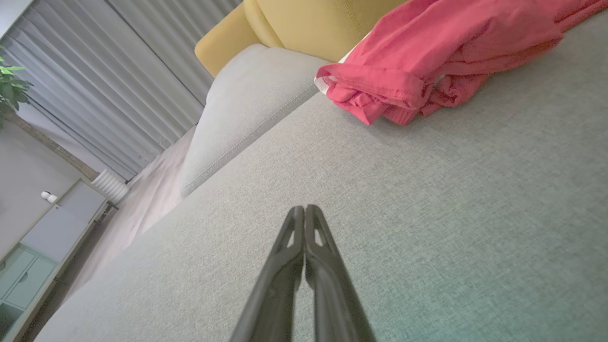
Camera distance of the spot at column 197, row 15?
approx. 3.23 meters

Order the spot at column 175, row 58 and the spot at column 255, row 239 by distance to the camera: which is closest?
the spot at column 255, row 239

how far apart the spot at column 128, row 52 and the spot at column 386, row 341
approx. 4.05 meters

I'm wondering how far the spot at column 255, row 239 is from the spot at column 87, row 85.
approx. 4.13 meters

